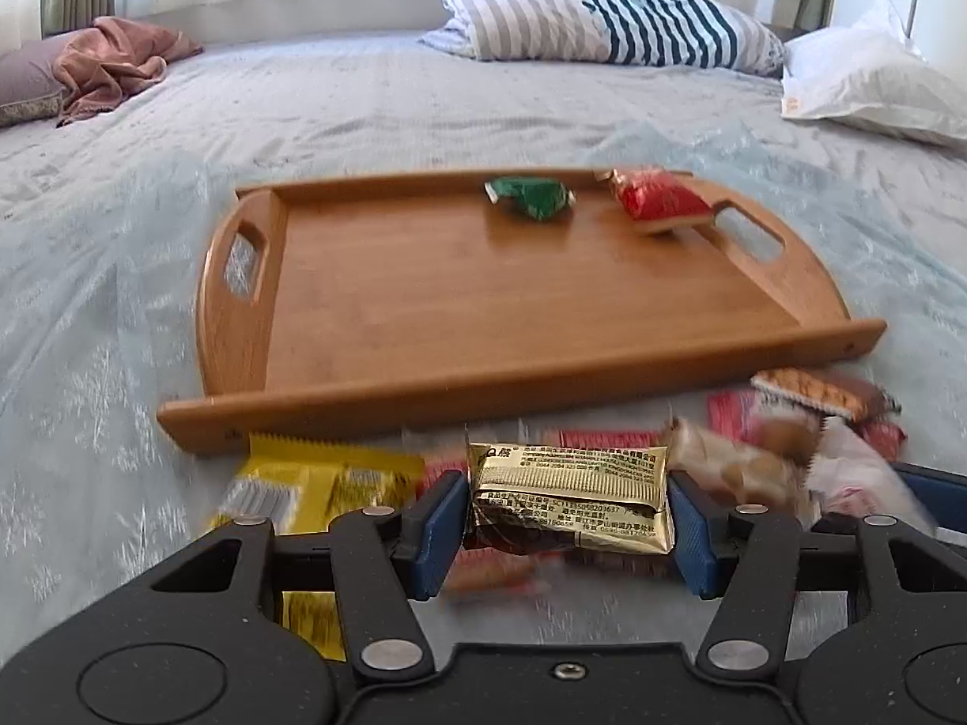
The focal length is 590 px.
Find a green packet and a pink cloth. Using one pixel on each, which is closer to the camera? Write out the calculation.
Green packet: pixel (531, 197), depth ~ 40.6 cm
Pink cloth: pixel (118, 65), depth ~ 77.7 cm
Depths: 40.6 < 77.7
Answer: green packet
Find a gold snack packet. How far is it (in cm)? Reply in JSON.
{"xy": [573, 496], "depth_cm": 13.9}
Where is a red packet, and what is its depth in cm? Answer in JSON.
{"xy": [662, 199], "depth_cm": 41.1}
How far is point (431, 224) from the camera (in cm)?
39.4
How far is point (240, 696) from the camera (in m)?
0.047
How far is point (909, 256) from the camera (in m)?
0.487
